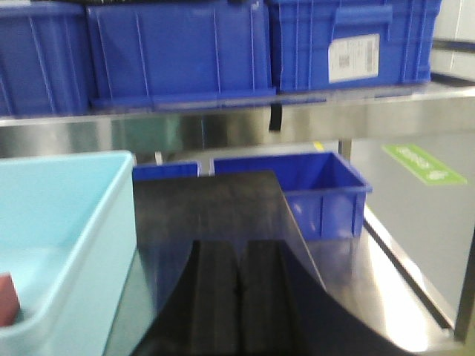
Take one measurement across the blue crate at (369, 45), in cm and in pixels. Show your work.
True size ≈ 28.7 cm
Edges: (272, 45), (430, 45)
Apparent size = 430 - 272 = 158 px
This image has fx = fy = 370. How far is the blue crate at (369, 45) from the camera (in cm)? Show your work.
Distance = focal length × true size / apparent size = 370 × 28.7 / 158 = 67.2 cm
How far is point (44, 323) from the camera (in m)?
0.19
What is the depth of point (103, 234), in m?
0.29
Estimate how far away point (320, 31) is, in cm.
68.6
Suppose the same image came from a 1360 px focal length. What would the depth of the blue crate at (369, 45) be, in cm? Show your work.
Distance = focal length × true size / apparent size = 1360 × 28.7 / 158 = 247.0 cm
